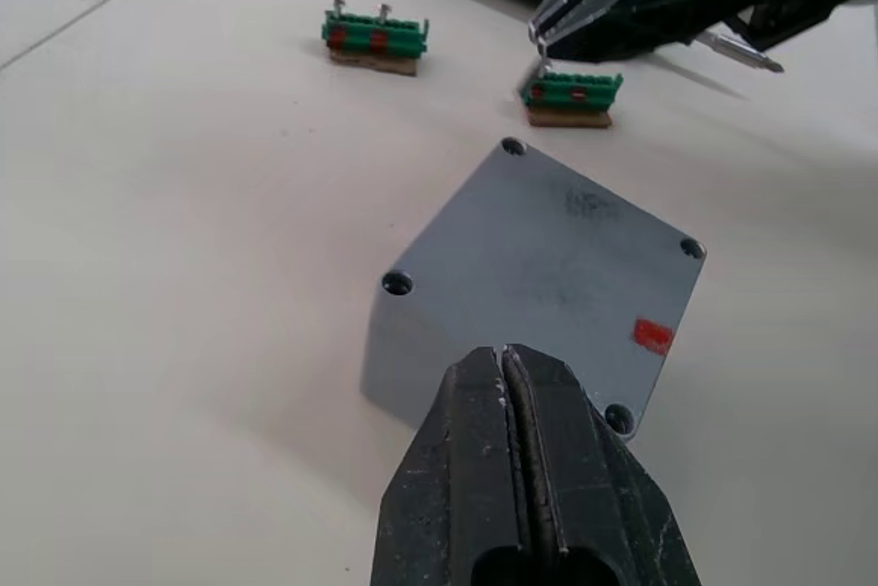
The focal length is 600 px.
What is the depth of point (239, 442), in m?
0.174
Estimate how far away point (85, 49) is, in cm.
25.6
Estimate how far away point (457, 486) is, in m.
0.063
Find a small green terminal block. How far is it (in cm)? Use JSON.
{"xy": [379, 43], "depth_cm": 27.6}
